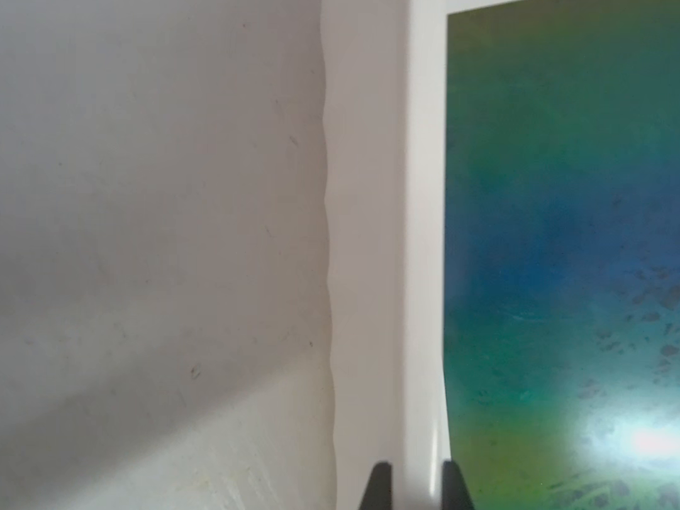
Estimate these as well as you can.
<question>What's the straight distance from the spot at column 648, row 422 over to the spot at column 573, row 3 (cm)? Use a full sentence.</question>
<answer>The real-world distance between the spot at column 648, row 422 and the spot at column 573, row 3 is approximately 11.3 cm.</answer>
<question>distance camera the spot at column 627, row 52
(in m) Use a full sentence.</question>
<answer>The spot at column 627, row 52 appears at a camera distance of 0.104 m.</answer>
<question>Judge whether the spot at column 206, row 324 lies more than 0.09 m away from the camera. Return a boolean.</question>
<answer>true</answer>
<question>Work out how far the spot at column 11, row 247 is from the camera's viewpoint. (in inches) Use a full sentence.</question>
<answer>The camera is separated from the spot at column 11, row 247 by 4.5 in.</answer>
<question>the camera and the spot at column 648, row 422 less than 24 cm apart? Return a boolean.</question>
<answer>true</answer>
